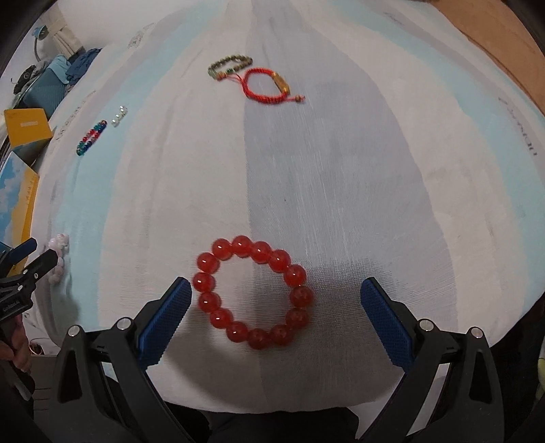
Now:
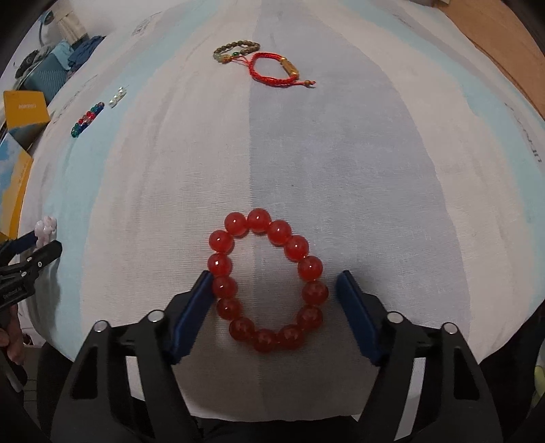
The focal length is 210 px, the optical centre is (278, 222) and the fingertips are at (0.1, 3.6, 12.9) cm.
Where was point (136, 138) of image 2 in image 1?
[141, 158]
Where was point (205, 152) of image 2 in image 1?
[206, 172]
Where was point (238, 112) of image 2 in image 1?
[234, 132]
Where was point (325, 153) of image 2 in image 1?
[315, 167]
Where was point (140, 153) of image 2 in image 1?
[146, 173]
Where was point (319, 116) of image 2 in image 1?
[309, 130]
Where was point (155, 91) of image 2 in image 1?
[155, 110]
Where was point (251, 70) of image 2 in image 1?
[244, 88]
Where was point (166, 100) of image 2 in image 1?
[166, 120]
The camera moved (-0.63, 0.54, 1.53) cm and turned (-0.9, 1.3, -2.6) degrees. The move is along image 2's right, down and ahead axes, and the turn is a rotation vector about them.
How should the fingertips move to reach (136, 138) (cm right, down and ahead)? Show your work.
Match in image 1: (141, 158)
Lens distortion: too large to triangulate
Depth by eye ≈ 15.3 cm
Right of the camera ≈ -13.3 cm
Down from the camera ≈ -7.9 cm
From the fingertips = (right, down, depth) - fingertips = (-13.3, -7.9, 15.3) - (0.1, 3.6, 12.9) = (-13.4, -11.5, 2.4) cm
Between the fingers? no
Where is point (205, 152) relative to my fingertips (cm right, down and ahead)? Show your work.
Match in image 1: (206, 172)
Lens distortion: too large to triangulate
Depth by eye ≈ 14.0 cm
Right of the camera ≈ -5.3 cm
Down from the camera ≈ -5.0 cm
From the fingertips = (right, down, depth) - fingertips = (-5.3, -5.0, 14.0) - (0.1, 3.6, 12.9) = (-5.4, -8.6, 1.1) cm
Between the fingers? no
